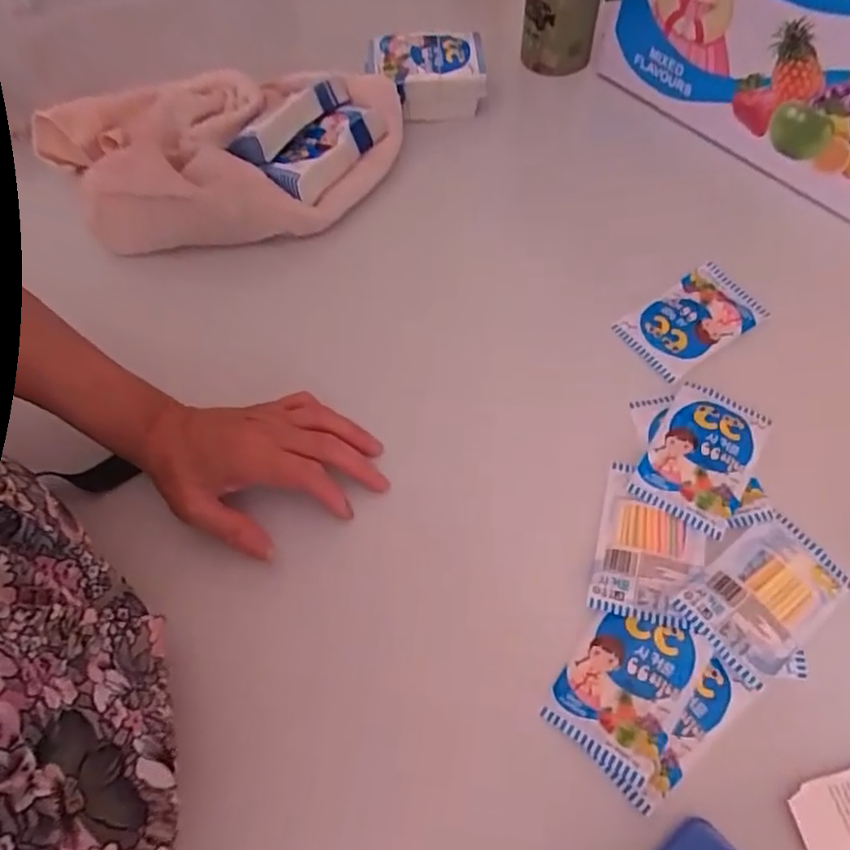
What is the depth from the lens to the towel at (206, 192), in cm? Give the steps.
Edges: (35, 152), (401, 107)
True size across the view ≈ 31.2 cm
Size in the image = sqrt((401 - 35)^2 + (152 - 107)^2) = 369 px
Focal length ≈ 630 px
Depth = focal length * true size / size in the image = 630 * 31.2 / 369 = 53.3 cm
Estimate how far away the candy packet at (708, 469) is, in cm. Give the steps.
Edges: (726, 396), (675, 516)
True size across the view ≈ 8.7 cm
Size in the image = sqrt((726 - 675)^2 + (516 - 396)^2) = 130 px
Depth = focal length * true size / size in the image = 630 * 8.7 / 130 = 42.2 cm
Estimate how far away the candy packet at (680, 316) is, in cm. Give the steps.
Edges: (640, 356), (740, 287)
True size across the view ≈ 9.2 cm
Size in the image = sqrt((740 - 640)^2 + (356 - 287)^2) = 121 px
Depth = focal length * true size / size in the image = 630 * 9.2 / 121 = 47.9 cm
